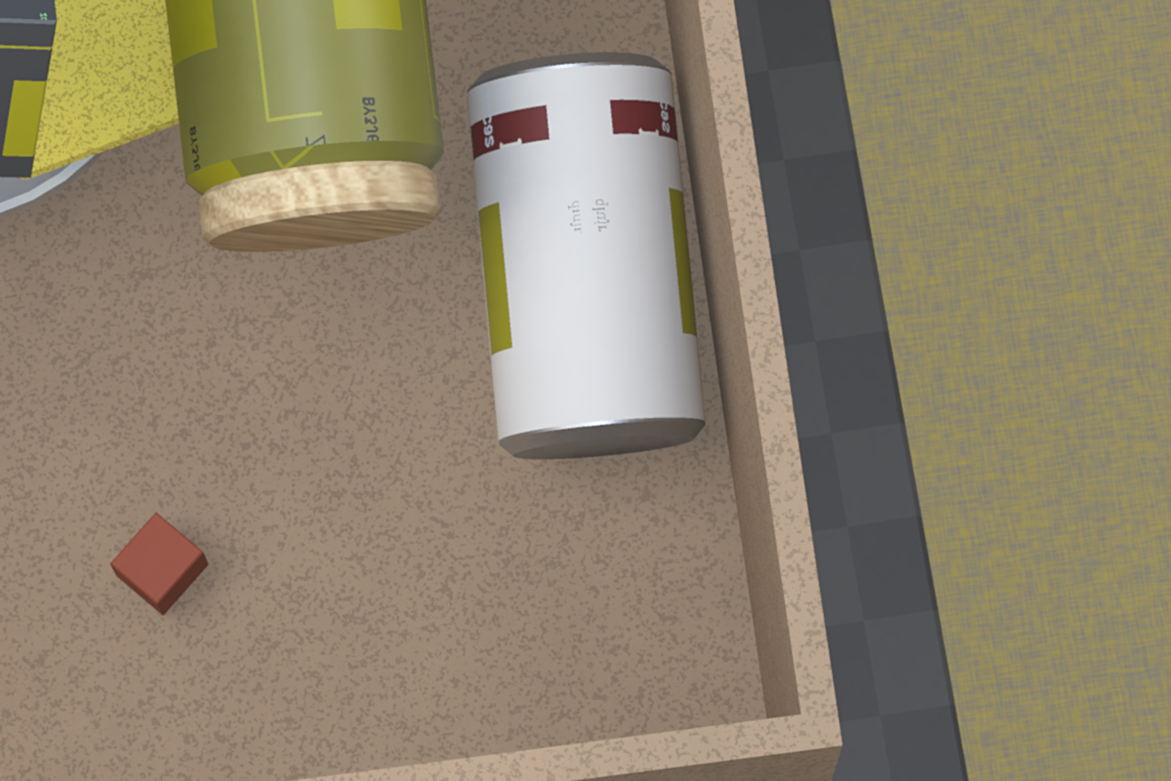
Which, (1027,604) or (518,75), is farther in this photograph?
(1027,604)

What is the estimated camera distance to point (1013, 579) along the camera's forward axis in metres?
2.32

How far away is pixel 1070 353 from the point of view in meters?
2.35

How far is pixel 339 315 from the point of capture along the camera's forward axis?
4.722 ft

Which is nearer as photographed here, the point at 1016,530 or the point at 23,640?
the point at 23,640

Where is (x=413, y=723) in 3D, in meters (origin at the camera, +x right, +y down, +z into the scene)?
(-0.055, 0.107, 1.406)

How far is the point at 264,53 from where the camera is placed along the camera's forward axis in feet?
4.30

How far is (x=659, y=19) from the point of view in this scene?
4.802 ft

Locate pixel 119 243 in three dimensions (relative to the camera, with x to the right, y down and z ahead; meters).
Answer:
(-0.154, -0.048, 1.446)

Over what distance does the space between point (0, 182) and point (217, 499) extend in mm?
127

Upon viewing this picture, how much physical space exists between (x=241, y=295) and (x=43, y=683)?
0.469ft

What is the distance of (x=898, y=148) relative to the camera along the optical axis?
2377 mm

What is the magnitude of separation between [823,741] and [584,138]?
0.23 metres

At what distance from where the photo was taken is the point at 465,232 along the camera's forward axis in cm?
144.6

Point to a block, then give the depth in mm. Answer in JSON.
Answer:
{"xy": [159, 563], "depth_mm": 1398}

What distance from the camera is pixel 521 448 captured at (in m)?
1.38

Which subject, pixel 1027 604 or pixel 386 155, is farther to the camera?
pixel 1027 604

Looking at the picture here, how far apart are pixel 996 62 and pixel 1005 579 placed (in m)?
0.29
